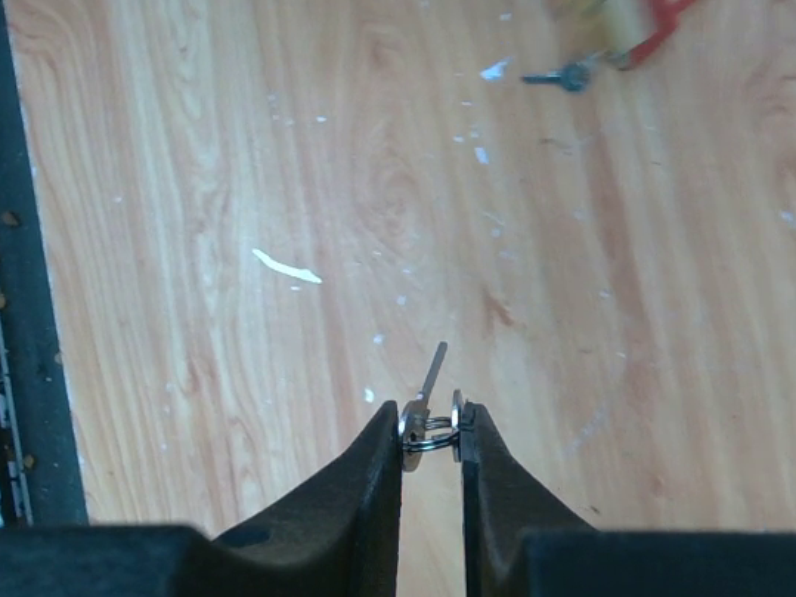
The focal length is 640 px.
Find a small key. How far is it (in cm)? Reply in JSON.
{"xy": [570, 77], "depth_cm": 30.7}
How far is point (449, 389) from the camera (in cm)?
29.8
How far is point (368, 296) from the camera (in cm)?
29.9
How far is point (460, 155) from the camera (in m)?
0.305
